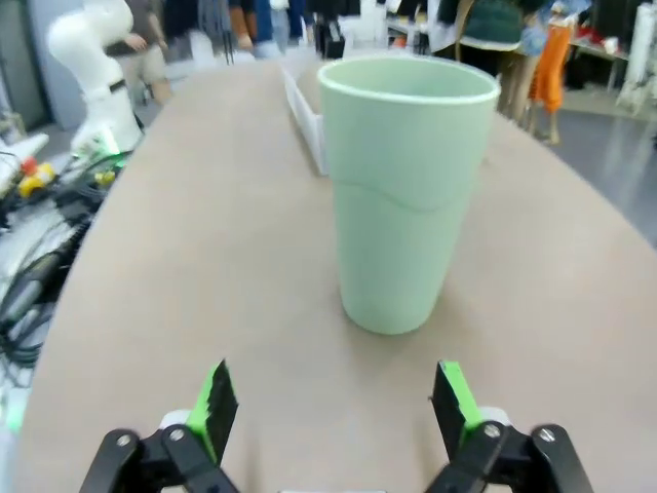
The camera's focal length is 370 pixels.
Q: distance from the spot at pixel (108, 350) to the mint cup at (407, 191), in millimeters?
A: 233 mm
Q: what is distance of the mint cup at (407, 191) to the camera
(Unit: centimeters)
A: 16.1 cm
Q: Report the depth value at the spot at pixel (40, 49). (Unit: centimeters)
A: 268.2 cm
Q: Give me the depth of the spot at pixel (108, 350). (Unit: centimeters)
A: 23.5 cm
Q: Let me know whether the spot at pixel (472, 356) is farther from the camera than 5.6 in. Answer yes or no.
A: yes
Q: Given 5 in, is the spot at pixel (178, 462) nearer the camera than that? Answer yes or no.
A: yes
